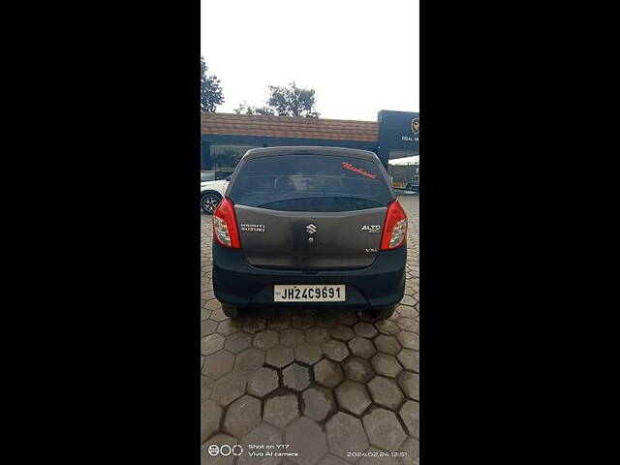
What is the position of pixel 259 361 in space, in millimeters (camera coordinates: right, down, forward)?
(-390, 991, 1861)

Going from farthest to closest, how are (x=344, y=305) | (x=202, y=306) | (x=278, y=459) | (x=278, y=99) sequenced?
(x=278, y=99), (x=202, y=306), (x=344, y=305), (x=278, y=459)

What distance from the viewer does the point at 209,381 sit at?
5.64ft

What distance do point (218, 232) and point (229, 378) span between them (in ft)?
3.45

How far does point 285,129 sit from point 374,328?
12922mm

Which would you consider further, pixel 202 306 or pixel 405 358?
pixel 202 306

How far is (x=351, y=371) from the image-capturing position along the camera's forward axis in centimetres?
178

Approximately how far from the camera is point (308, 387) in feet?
5.41

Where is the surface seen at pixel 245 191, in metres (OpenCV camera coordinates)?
(-0.51, -0.33, 1.92)

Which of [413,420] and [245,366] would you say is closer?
[413,420]

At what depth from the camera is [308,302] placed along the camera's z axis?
1759 millimetres

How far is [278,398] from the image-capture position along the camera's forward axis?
5.16 feet

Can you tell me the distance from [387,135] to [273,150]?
14.2 meters

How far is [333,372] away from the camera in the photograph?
5.82 ft

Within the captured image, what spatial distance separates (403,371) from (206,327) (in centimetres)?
172

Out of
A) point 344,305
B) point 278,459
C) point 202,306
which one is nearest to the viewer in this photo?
point 278,459

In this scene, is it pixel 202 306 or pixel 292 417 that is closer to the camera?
pixel 292 417

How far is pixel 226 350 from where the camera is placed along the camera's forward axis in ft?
6.49

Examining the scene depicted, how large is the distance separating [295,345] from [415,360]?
3.11 ft

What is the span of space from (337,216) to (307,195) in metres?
0.32

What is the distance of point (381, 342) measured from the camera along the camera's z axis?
81.0 inches

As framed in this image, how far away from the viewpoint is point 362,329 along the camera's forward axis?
2.20 m

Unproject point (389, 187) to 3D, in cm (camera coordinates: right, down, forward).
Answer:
(67, -38, 203)
